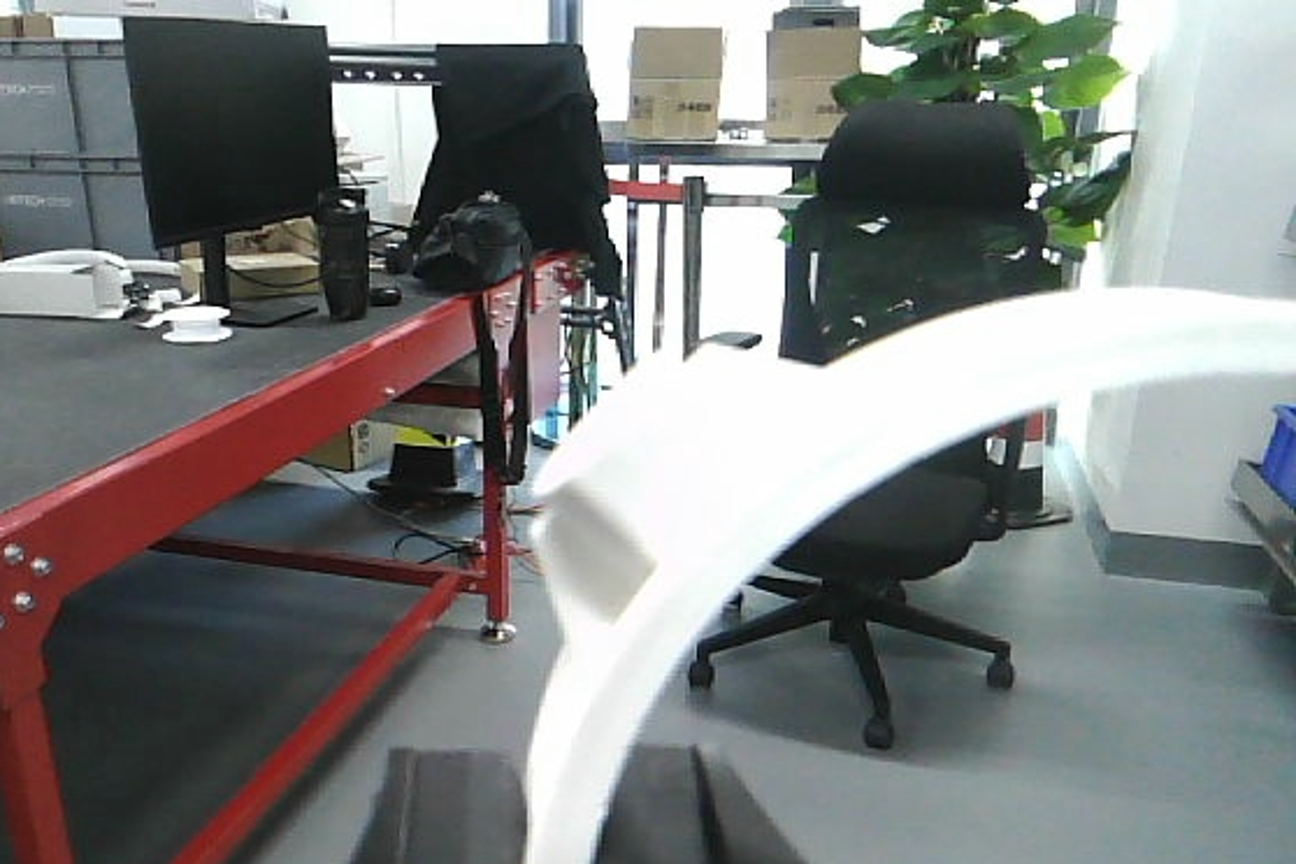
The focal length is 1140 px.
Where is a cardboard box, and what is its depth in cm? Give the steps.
Location: (674, 59)
Endpoints: (632, 83), (721, 83)
Apparent size = 721 - 632 = 89 px
True size ≈ 23.4 cm
Depth = focal length · true size / apparent size = 1140 · 23.4 / 89 = 299.7 cm
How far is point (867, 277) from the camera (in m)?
2.237
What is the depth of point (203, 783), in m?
1.939
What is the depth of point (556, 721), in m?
0.089
